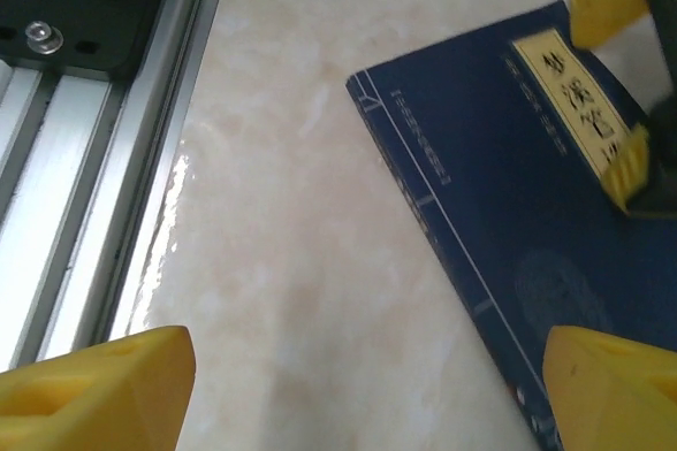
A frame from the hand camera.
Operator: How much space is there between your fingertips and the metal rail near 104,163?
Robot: Close to 15.3cm.
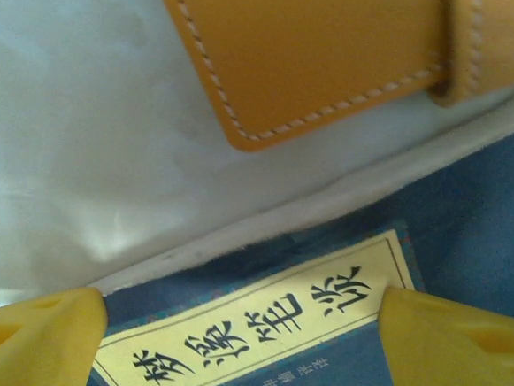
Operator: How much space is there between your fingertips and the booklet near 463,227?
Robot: Close to 6.1cm.
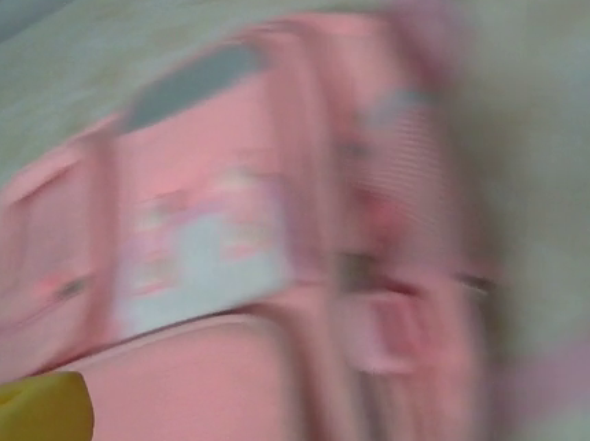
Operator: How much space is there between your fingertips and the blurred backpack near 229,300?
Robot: Close to 17.8cm.
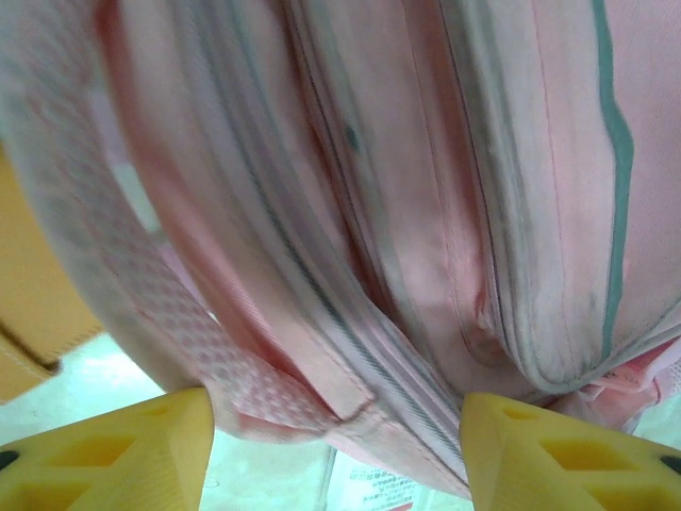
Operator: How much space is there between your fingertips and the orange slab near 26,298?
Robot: Close to 12.2cm.
